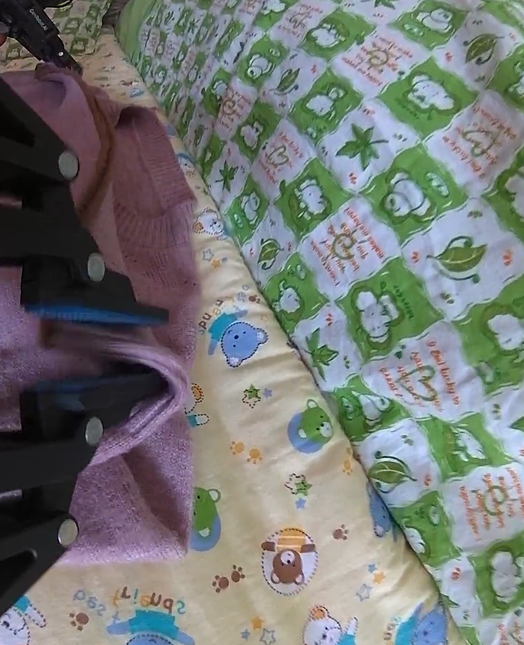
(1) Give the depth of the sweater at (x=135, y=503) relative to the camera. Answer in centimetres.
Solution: The sweater at (x=135, y=503) sits about 9.5 cm away.
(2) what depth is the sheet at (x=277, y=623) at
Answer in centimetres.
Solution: Roughly 10.0 cm from the viewpoint.
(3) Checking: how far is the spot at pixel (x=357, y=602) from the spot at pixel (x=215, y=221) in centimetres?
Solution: About 25.2 cm apart.
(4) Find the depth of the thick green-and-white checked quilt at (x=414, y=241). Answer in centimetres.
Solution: Close to 14.3 cm.
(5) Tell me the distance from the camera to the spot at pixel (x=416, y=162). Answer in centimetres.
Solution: Roughly 13.9 cm.
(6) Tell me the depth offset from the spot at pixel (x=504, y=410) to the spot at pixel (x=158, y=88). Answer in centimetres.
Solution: 24.3 cm.
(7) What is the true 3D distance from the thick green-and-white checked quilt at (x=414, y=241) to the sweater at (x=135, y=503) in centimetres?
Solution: Estimated: 15.8 cm.
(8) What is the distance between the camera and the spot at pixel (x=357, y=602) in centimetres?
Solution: It's about 11.2 cm away.
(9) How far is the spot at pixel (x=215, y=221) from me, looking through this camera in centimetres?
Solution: Estimated at 23.8 cm.
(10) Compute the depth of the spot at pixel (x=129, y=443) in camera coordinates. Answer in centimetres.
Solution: Around 10.0 cm.
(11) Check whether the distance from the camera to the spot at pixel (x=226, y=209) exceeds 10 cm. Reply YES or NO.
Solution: YES
